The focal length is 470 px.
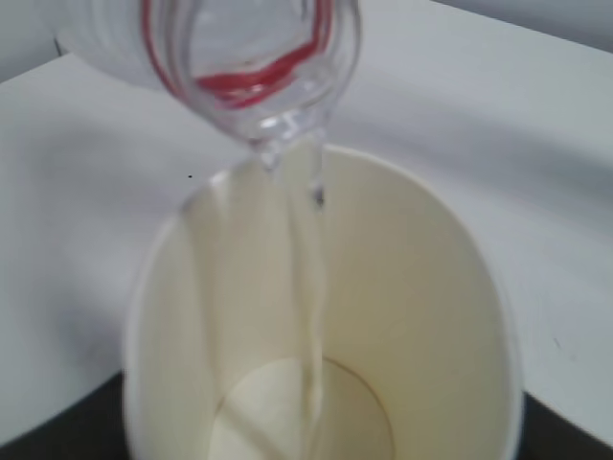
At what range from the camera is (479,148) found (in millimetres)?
422

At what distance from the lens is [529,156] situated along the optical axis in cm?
41.9

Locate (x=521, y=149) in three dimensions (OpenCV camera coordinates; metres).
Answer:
(0.193, -0.059, 0.427)

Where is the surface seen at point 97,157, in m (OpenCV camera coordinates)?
(-0.150, -0.041, 0.339)

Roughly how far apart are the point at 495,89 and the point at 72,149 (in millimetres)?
418

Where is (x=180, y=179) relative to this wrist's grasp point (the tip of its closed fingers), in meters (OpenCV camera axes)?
(-0.091, -0.056, 0.211)

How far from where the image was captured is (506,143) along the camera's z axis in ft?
1.420

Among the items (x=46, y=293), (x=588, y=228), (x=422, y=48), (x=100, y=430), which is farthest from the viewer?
(x=422, y=48)

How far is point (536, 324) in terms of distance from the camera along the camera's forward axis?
28.4cm

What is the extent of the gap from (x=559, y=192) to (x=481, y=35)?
319 millimetres

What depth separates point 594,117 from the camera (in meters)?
0.481

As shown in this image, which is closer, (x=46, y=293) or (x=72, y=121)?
(x=46, y=293)

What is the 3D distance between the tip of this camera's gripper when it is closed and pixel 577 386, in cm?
20.4

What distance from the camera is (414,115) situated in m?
0.456

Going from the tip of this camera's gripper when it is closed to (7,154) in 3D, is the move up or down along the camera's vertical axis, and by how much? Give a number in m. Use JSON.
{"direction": "up", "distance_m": 0.073}

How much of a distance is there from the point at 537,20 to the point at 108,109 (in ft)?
1.902

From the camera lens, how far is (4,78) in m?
0.435

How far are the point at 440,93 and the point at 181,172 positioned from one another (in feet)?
0.965

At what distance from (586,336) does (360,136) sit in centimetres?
23.1

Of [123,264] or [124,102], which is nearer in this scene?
[123,264]

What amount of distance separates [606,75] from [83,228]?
582mm

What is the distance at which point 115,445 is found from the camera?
0.066 m

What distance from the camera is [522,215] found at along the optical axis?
358 millimetres

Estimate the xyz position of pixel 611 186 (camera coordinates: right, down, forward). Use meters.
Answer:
(0.253, -0.023, 0.394)

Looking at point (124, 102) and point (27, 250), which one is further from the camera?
point (124, 102)

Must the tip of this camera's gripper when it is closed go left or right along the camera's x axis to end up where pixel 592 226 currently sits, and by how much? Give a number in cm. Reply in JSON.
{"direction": "right", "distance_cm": 21.0}

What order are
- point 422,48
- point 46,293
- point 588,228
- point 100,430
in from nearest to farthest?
1. point 100,430
2. point 46,293
3. point 588,228
4. point 422,48
